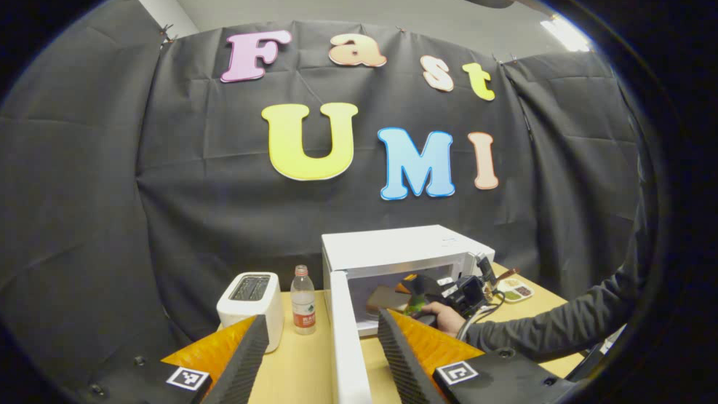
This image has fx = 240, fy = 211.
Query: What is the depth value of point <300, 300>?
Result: Approx. 0.529 m
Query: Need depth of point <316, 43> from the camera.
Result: Approx. 0.777 m
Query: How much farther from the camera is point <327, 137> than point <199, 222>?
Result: Approx. 0.151 m
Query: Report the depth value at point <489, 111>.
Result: Approx. 1.042 m
